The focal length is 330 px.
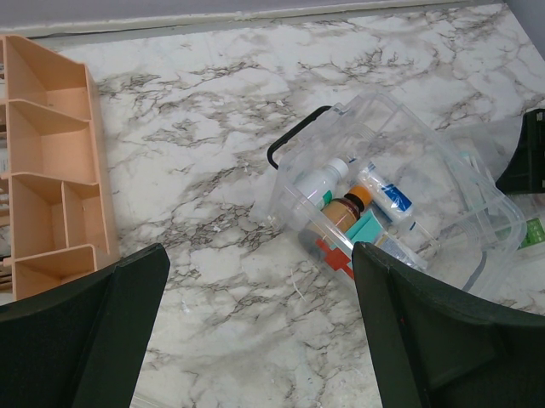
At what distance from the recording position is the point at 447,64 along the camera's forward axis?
555mm

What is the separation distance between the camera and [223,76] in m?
0.47

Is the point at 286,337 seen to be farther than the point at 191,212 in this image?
No

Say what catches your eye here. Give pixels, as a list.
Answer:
- black handle (295, 130)

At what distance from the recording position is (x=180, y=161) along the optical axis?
1.375ft

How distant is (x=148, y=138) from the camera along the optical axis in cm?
42.3

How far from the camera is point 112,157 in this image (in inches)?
16.03

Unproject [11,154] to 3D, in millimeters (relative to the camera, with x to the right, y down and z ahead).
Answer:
(-240, -49, 300)

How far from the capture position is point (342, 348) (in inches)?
14.73

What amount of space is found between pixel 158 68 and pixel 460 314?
492mm

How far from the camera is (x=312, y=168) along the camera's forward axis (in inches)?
16.91

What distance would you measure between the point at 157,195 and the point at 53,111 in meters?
0.14

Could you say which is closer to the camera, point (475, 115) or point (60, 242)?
point (60, 242)

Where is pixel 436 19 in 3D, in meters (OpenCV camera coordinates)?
(0.287, -0.339, 0.590)

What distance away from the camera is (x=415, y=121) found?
345mm

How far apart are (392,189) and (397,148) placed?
95 millimetres

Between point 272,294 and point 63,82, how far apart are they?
0.37m

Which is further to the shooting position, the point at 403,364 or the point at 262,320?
the point at 262,320
